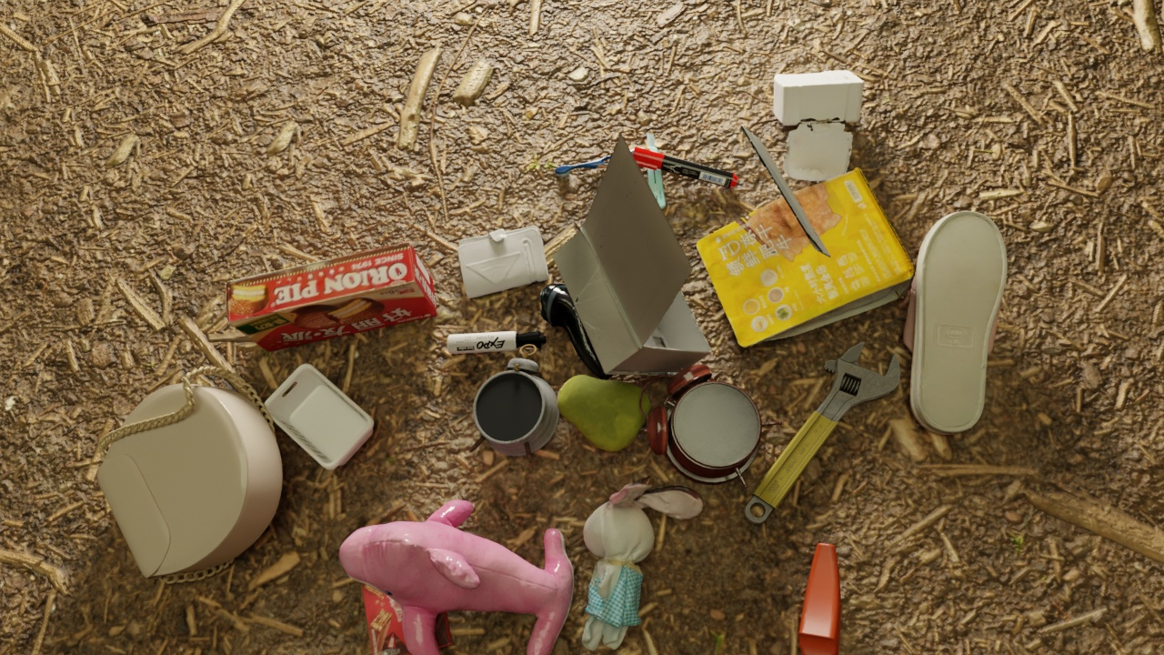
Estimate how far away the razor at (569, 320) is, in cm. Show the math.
Opposite edges: (551, 284), (598, 378)
True size across the line of sight ~ 13.4 cm
Size in the image = sqrt((598 - 551)**2 + (378 - 284)**2) = 105 px
Focal length ~ 830 px
Distance = focal length * true size / size in the image = 830 * 13.4 / 105 = 105.9 cm
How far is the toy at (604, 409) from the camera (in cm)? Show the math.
Opposite edges: (558, 406), (650, 406)
True size across the line of sight ~ 11.2 cm
Size in the image = 650 - 558 = 92 px
Distance = focal length * true size / size in the image = 830 * 11.2 / 92 = 101.0 cm
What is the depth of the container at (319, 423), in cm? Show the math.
Opposite edges: (282, 383), (357, 451)
True size across the line of sight ~ 12.6 cm
Size in the image = sqrt((357 - 282)**2 + (451 - 383)**2) = 101 px
Distance = focal length * true size / size in the image = 830 * 12.6 / 101 = 103.5 cm
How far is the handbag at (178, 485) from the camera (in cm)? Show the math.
Opposite edges: (198, 368), (197, 580)
True size across the line of sight ~ 25.0 cm
Size in the image = sqrt((198 - 197)**2 + (580 - 368)**2) = 212 px
Distance = focal length * true size / size in the image = 830 * 25.0 / 212 = 97.9 cm
